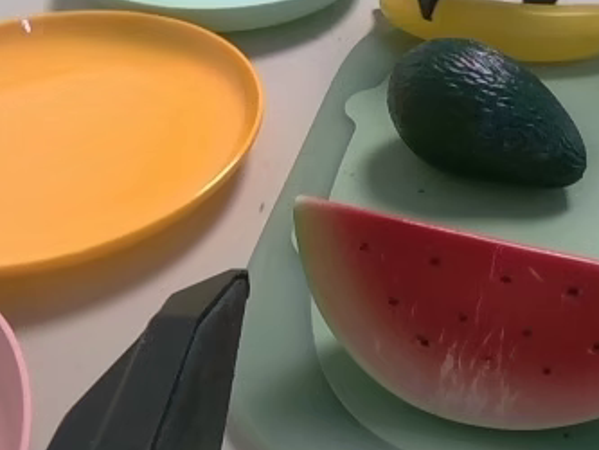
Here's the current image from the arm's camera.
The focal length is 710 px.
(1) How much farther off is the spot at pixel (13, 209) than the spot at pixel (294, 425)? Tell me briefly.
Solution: 8.6 cm more distance.
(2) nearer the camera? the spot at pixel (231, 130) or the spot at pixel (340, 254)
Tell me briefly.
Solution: The closer one is the spot at pixel (340, 254).
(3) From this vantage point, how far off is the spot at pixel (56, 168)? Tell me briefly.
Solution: 34.0 cm from the camera.
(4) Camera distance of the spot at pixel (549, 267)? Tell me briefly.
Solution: About 19.2 cm from the camera.
